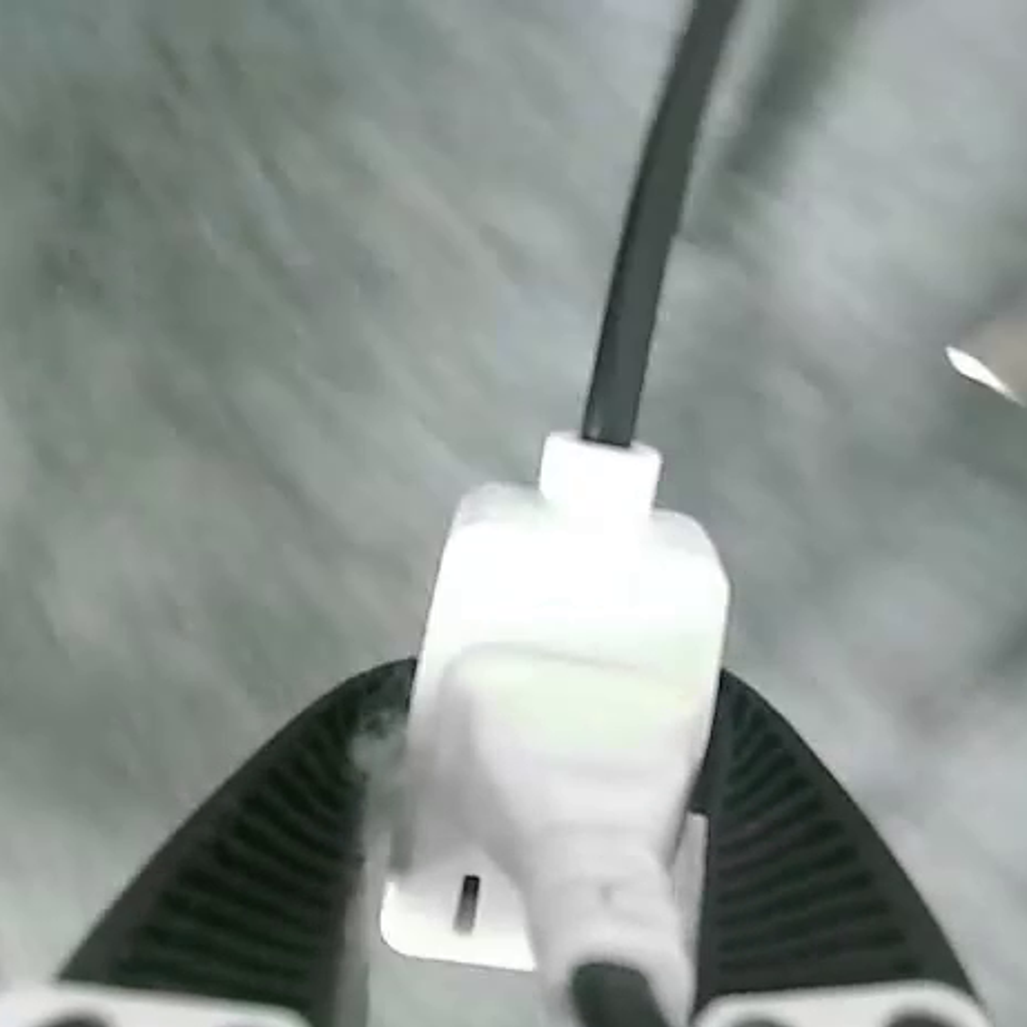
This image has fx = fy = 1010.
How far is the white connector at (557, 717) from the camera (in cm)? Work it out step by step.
True size ≈ 3.3 cm
Edges: (412, 696), (708, 739)
Size in pixels = √((708 − 412)² + (739 − 696)²) = 299 px
Distance = focal length × true size ÷ size in pixels = 1010 × 3.3 ÷ 299 = 11.1 cm
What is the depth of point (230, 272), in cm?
16.0
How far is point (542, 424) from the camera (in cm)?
16.6
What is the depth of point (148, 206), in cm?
15.5
